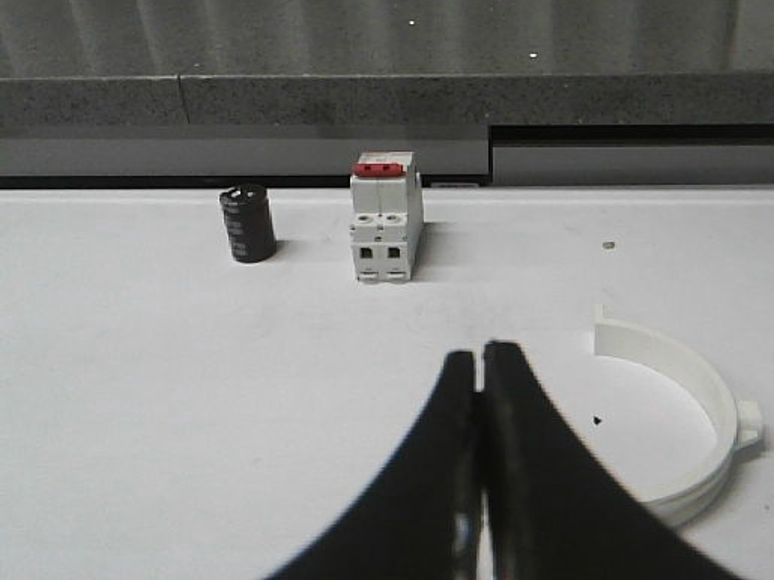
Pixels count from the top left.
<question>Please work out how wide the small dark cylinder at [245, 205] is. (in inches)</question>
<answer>About 1.1 in.</answer>
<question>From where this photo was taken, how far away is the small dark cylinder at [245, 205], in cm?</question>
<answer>About 48.3 cm.</answer>
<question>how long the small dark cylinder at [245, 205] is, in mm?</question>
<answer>About 51 mm.</answer>
